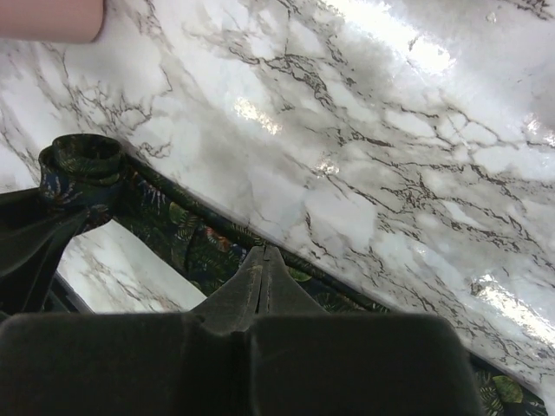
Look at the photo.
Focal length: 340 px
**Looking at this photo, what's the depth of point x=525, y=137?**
139 mm

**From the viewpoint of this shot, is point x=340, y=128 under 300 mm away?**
Yes

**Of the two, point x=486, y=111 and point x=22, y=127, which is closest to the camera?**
Point x=486, y=111

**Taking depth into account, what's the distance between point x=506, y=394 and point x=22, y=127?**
411 mm

